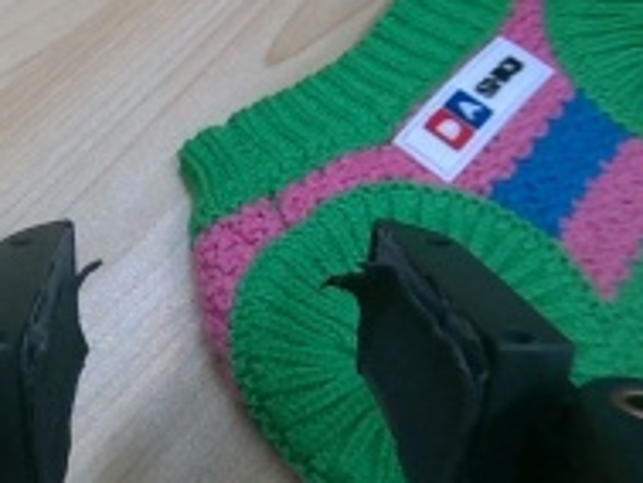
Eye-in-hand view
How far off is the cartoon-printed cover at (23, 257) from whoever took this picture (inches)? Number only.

no cartoon-printed cover in this image

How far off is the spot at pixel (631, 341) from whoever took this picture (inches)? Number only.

5.7

